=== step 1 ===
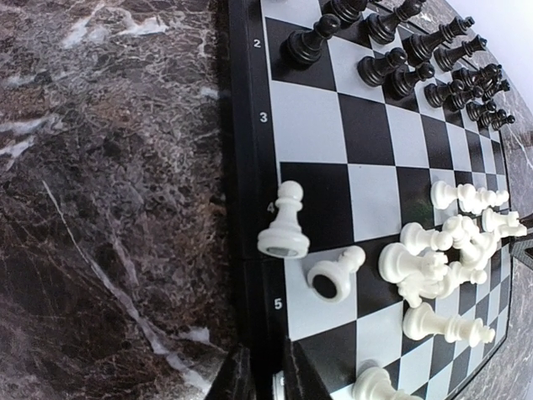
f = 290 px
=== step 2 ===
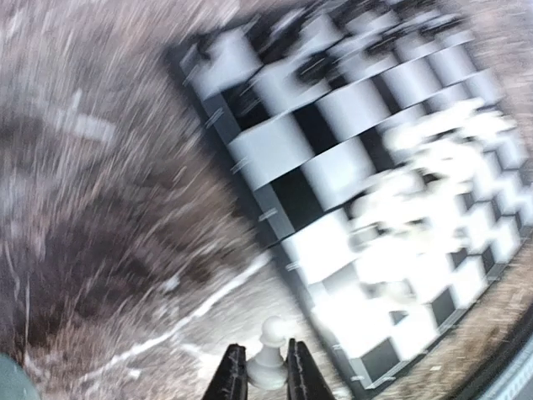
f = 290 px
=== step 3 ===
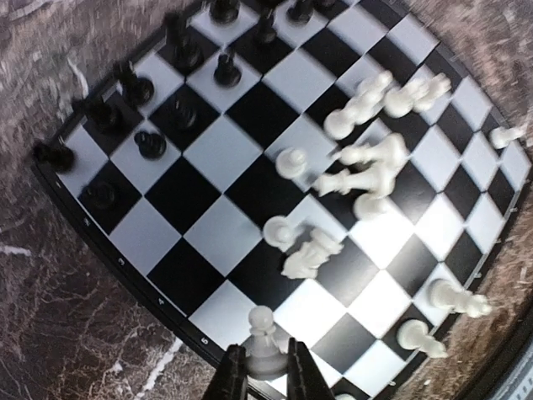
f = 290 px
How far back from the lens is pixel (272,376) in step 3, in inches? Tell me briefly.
Close to 3.1 inches.
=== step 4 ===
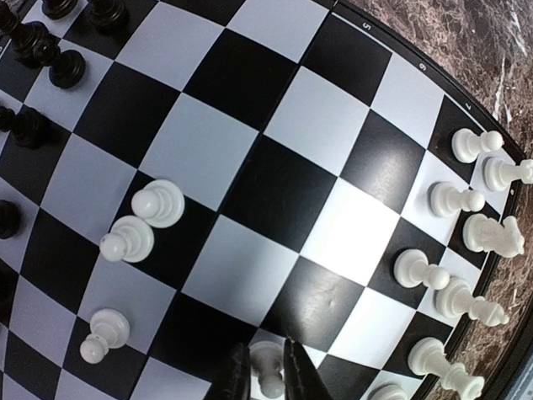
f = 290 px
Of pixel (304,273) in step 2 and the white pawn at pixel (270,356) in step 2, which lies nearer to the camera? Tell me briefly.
The white pawn at pixel (270,356) in step 2 is closer to the camera.
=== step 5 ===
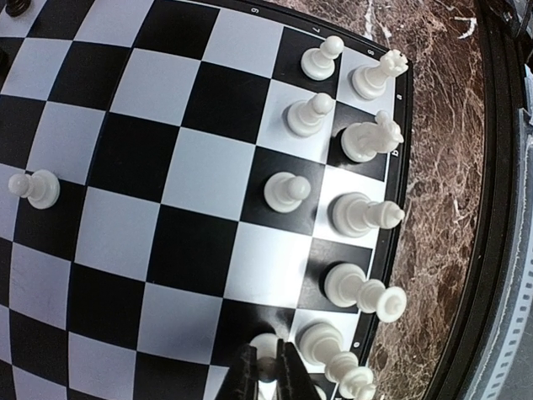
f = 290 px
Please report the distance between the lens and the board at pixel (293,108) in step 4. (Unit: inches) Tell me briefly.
4.0 inches, roughly.
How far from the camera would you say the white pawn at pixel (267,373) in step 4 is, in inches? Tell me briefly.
Around 3.2 inches.
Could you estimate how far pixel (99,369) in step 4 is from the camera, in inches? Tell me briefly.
Pixel (99,369) in step 4 sits about 3.6 inches away.
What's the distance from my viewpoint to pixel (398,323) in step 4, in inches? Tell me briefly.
4.3 inches.
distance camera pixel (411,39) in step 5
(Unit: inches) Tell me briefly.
Approximately 6.4 inches.
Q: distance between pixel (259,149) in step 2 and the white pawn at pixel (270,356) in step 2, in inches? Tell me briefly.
They're about 4.5 inches apart.
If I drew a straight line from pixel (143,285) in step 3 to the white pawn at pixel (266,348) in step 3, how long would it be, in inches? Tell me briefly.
It's about 3.7 inches.
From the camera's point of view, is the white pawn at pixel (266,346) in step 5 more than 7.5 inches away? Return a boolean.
false
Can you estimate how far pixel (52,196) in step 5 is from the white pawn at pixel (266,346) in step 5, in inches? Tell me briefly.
They're about 4.0 inches apart.
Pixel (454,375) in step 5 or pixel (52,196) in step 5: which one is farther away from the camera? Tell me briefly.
Farther: pixel (454,375) in step 5
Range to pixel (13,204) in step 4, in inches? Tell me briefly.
Its depth is about 3.4 inches.
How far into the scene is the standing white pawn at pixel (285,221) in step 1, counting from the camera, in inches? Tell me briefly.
Around 3.5 inches.
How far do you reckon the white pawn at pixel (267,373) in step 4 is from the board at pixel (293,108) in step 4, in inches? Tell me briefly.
The distance is about 3.6 inches.
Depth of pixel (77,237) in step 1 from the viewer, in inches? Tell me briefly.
Looks like 3.2 inches.
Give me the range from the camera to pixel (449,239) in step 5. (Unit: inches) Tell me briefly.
It's 6.3 inches away.
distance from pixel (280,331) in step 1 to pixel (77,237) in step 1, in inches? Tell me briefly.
Close to 3.0 inches.
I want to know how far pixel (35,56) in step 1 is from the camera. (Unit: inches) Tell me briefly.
It's about 3.0 inches away.
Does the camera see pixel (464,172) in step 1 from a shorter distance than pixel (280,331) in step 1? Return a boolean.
false
